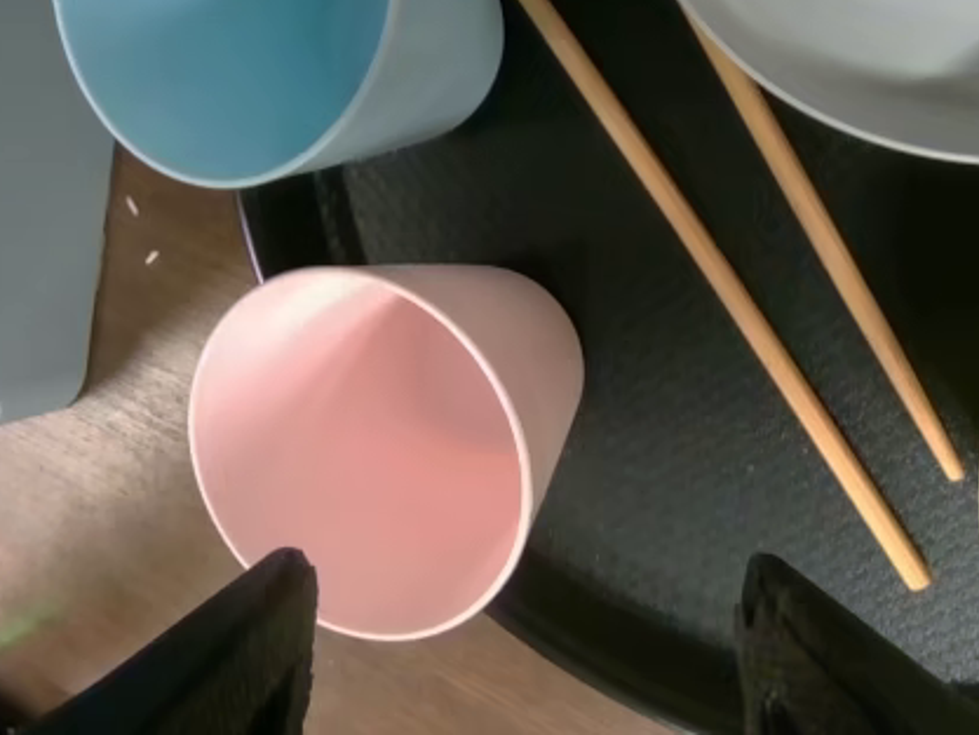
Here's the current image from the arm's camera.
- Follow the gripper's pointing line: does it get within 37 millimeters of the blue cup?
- No
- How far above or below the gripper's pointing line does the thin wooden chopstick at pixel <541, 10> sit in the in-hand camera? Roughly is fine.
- About 60 millimeters up.
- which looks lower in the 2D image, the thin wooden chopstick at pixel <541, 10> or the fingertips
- The fingertips are lower in the 2D image.
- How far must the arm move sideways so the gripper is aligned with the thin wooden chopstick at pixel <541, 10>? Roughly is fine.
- Best guess: 4 millimeters to the right.
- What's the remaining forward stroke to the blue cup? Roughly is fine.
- Still 129 millimeters.
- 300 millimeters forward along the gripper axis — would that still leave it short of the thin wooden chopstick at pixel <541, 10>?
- No
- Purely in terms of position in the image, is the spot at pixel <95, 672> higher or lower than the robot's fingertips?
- In the image, the spot at pixel <95, 672> appears lower than the robot's fingertips.
